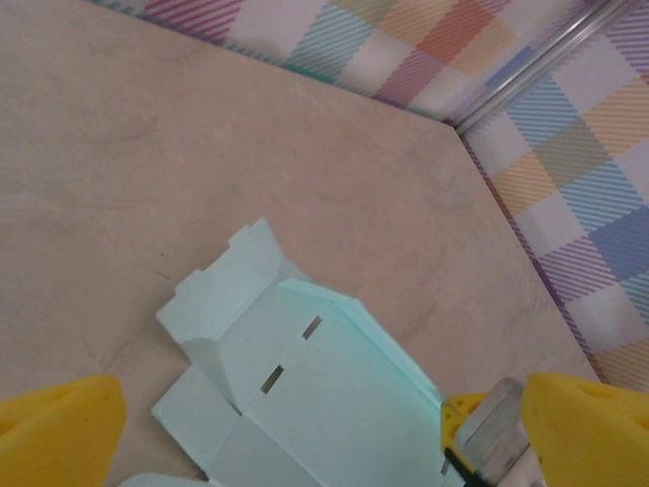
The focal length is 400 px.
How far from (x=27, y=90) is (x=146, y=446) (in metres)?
0.24

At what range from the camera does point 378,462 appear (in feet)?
0.92

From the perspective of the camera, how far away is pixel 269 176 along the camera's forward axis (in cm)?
36.1

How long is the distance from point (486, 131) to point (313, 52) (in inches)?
16.82

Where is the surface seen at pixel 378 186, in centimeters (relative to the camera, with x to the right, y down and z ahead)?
(7.1, -6.9, 47.0)

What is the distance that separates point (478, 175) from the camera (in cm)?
69.4

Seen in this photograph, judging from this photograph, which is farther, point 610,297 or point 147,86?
point 610,297

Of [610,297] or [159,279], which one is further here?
[610,297]

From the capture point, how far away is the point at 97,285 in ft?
0.74

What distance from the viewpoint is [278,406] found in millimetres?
256

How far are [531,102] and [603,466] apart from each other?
0.78 meters

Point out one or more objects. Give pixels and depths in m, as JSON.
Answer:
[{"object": "paper box", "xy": [305, 386], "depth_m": 0.275}]

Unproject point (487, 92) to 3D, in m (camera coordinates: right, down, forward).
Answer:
(0.311, -0.280, 0.729)

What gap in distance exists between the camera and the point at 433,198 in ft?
1.78

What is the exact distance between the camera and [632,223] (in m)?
0.61

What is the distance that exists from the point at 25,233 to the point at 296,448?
20.1 centimetres

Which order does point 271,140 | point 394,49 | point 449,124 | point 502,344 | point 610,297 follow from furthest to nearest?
point 449,124, point 610,297, point 394,49, point 502,344, point 271,140

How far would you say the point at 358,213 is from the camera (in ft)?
1.37
